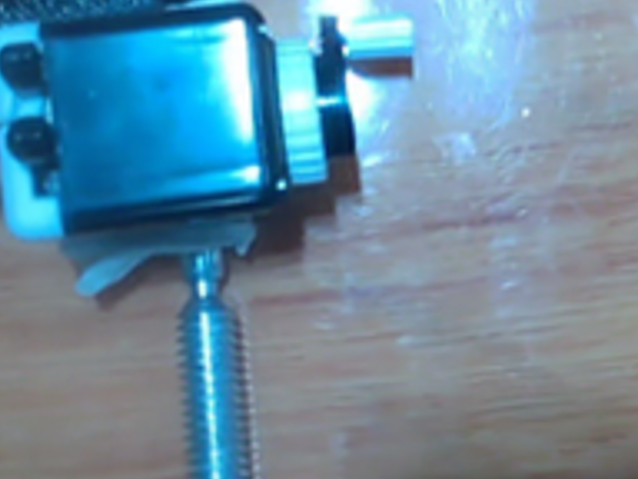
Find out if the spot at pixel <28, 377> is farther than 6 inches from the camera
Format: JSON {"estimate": true}
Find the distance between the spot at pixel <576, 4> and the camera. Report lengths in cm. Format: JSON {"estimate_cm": 38.5}
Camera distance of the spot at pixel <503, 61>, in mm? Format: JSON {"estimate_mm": 386}
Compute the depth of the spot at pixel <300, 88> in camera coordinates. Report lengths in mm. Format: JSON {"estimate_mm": 322}
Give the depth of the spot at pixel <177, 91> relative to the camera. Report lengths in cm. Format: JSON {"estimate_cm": 30.9}
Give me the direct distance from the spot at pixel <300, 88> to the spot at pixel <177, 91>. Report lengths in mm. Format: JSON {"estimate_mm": 28}
